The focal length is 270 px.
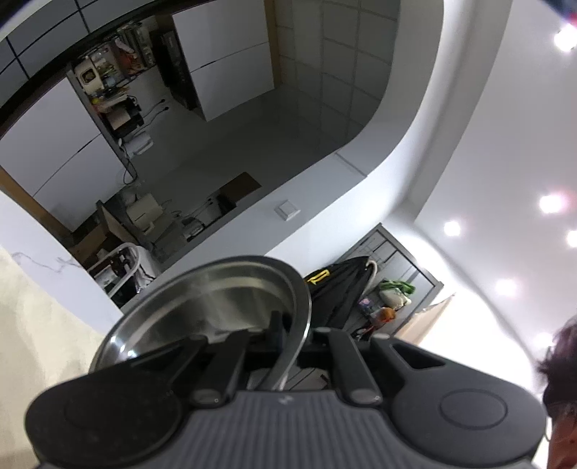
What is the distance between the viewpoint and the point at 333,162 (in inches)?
51.47

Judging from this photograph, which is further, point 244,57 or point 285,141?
point 285,141

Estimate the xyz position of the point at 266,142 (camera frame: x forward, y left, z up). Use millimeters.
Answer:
(2434, 188, 1087)

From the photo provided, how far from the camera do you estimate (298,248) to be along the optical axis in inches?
51.76

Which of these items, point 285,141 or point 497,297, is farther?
point 285,141

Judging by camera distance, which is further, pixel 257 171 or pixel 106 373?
pixel 257 171

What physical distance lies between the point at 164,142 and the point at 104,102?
0.795 m

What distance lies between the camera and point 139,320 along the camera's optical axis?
0.172m

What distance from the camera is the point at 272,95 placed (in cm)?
220.6

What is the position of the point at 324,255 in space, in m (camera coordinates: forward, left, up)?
(1.681, -0.248, -0.008)

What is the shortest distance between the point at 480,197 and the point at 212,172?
7.143 ft

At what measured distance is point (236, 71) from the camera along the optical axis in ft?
5.286

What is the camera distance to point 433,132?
1.389 m

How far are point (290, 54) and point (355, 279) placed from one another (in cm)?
178.8

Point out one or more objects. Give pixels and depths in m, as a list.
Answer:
- steel bowl [216,299]: 0.195 m

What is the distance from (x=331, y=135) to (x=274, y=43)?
0.922 meters

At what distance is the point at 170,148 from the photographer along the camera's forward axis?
2115 millimetres

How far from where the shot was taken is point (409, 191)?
79.27 inches
